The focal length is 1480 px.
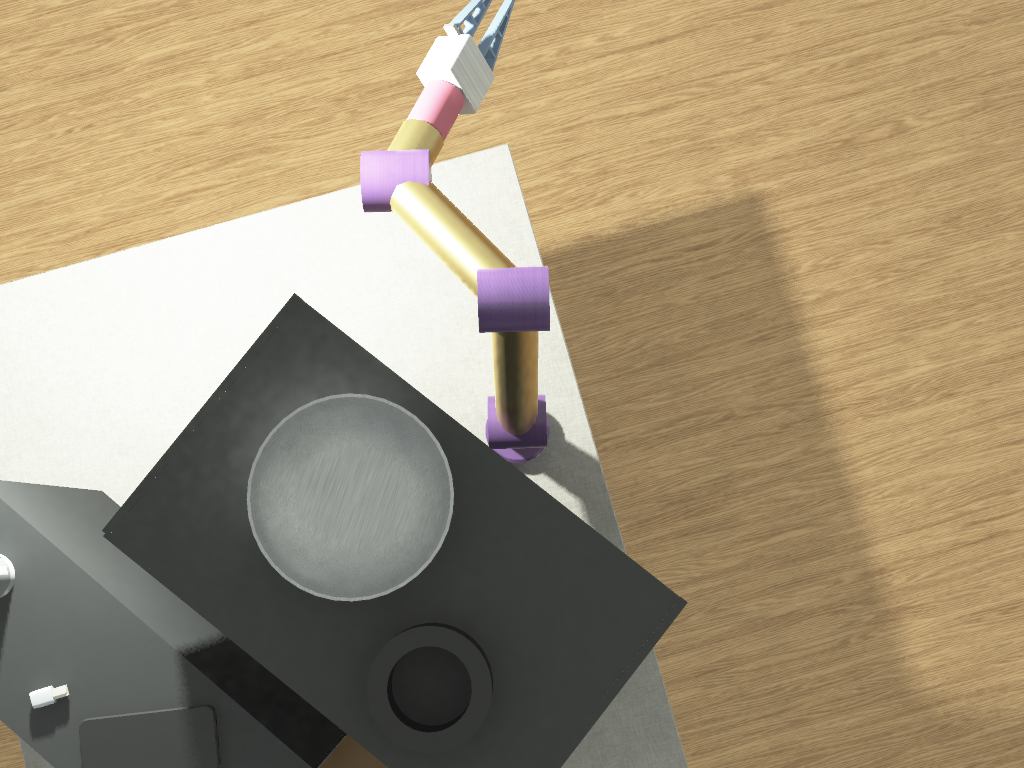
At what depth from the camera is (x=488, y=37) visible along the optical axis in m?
1.77

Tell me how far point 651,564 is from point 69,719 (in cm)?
147.3

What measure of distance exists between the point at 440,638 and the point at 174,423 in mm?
902

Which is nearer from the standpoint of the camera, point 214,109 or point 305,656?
point 305,656

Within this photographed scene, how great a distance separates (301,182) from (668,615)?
1.77 meters

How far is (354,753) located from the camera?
6.766 ft

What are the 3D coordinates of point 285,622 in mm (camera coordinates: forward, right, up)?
(1380, -211, -222)

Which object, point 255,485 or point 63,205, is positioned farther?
point 63,205

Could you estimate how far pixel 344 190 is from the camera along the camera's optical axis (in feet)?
7.03

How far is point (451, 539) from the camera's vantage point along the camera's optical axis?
1.39 m

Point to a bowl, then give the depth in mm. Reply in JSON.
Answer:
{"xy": [350, 497], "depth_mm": 1387}

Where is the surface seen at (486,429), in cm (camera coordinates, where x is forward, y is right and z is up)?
(207.5, -3.6, -6.4)

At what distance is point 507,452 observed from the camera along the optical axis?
2.07 m

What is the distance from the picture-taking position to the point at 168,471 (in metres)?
1.40

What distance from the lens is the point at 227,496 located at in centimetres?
139.2

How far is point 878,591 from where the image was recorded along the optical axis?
285.2cm

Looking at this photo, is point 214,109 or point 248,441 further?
point 214,109

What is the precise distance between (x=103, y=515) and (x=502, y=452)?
54.4 centimetres
